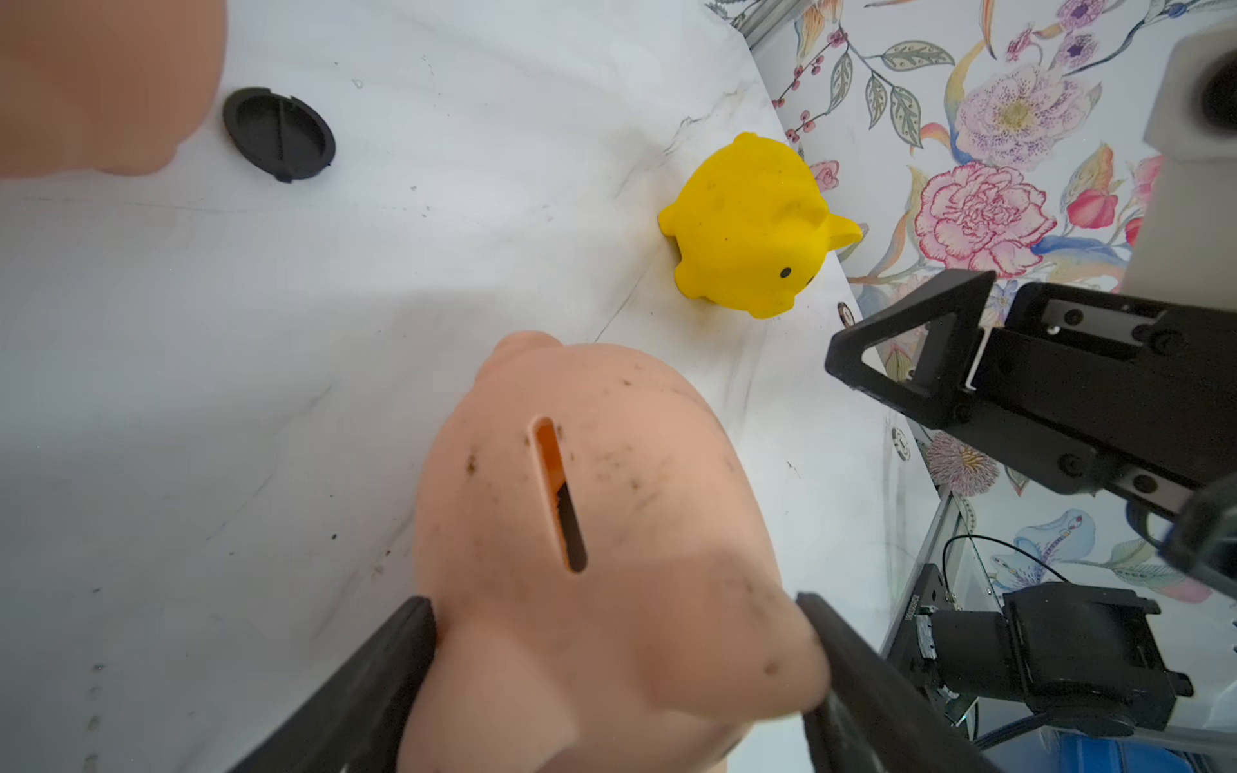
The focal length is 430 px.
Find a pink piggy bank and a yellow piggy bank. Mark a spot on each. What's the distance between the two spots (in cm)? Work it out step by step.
Pink piggy bank: pixel (607, 554), depth ≈ 7.6 cm
Yellow piggy bank: pixel (754, 227), depth ≈ 27.5 cm
Difference across the image ≈ 14.9 cm
Depth difference = 27.5 − 7.6 = 19.9 cm
Total distance = √(difference across the image² + depth difference²) = √(14.9² + 19.9²) = 24.9 cm
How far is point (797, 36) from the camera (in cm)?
68.2
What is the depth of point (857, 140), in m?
0.651
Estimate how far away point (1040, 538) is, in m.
0.584
